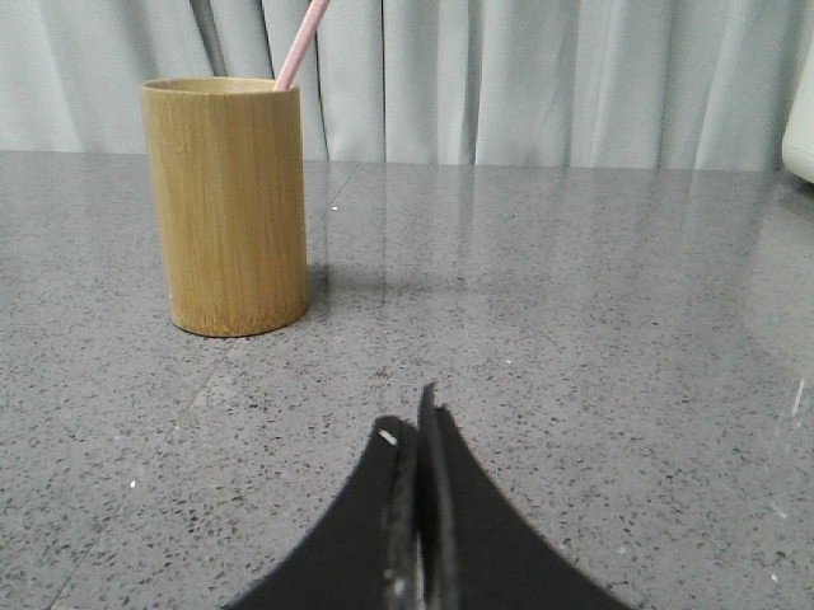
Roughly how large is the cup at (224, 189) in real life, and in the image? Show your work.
Real size: about 14.9 cm
Endpoints: (218, 78), (233, 336)
Size in the image = sqrt((233 - 218)^2 + (336 - 78)^2) = 258 px
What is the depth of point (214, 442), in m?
0.26
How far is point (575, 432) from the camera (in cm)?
27.2
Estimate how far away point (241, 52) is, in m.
0.72
